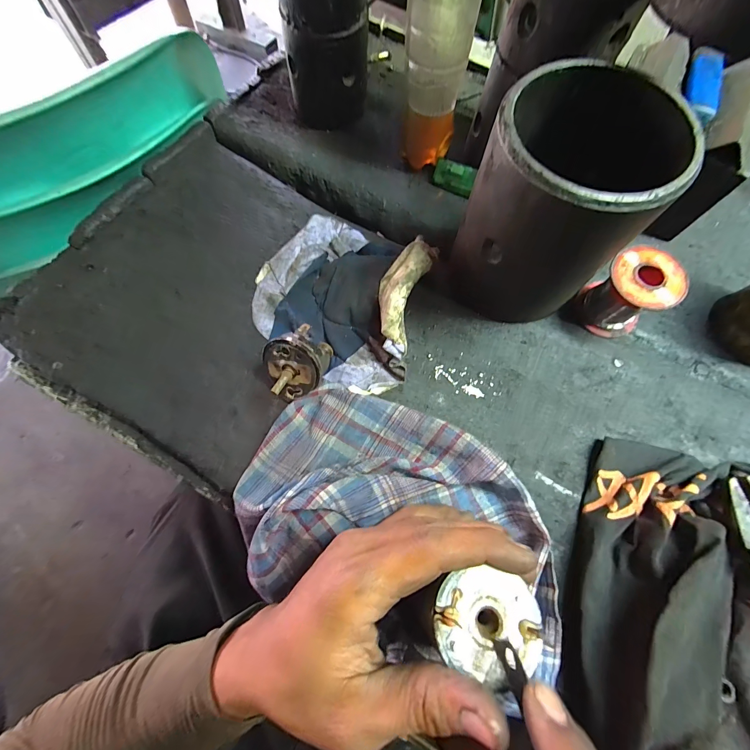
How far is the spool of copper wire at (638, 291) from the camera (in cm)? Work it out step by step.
Edge pixels: (575, 320), (678, 262)
Physical span: about 9.6 cm
Span in the image = sqrt((678 - 575)^2 + (320 - 262)^2) = 118 px
Focal length: about 330 px
Depth = focal length * physical span / span in the image = 330 * 9.6 / 118 = 26.8 cm
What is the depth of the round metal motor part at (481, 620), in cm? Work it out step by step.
Edge pixels: (488, 565), (488, 688)
Physical span: about 5.5 cm
Span in the image = 688 - 565 = 123 px
Depth = focal length * physical span / span in the image = 330 * 5.5 / 123 = 14.8 cm
